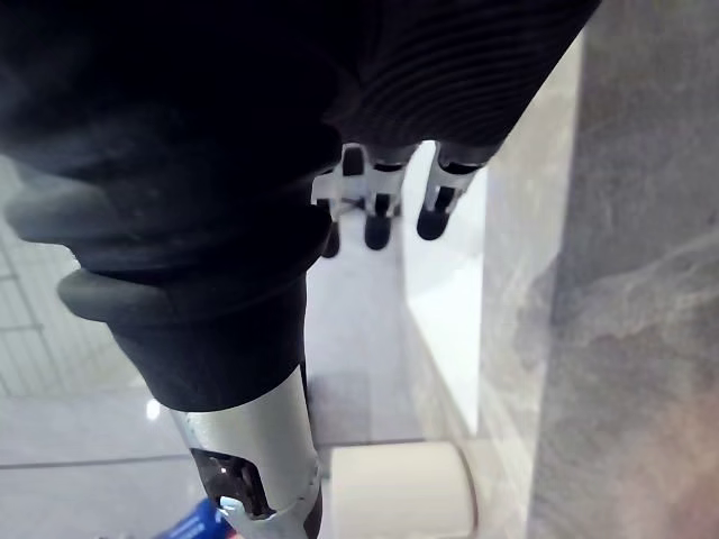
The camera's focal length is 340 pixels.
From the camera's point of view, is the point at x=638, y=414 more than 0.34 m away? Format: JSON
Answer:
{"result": false}
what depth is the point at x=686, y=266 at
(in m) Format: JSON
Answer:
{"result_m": 0.151}
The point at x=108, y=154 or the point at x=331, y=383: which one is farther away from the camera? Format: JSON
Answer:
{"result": "point at x=331, y=383"}
